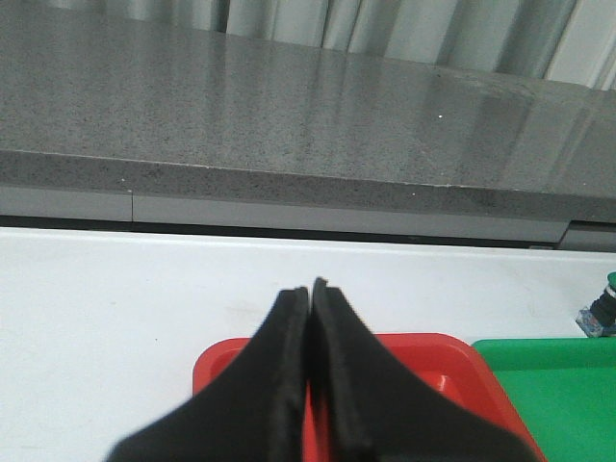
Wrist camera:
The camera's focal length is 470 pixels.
Which sits further from the lens, the spot at pixel (576, 331) or the spot at pixel (535, 35)? Answer: spot at pixel (535, 35)
I'd like the distance from the camera to the spot at pixel (24, 381). Measure in metres. A rough figure will do. Number only. Answer: 0.38
Is the spot at pixel (32, 372) more remote from the camera than the spot at pixel (51, 120)? Answer yes or no. Answer: No.
Estimate the distance between the camera and the spot at pixel (319, 54). Measure in metres. A rough figure will do. Number only. Answer: 1.02
Where along the depth axis is the spot at pixel (324, 191), counting from the camera in metres? A rough figure will do. Number only. Answer: 0.57
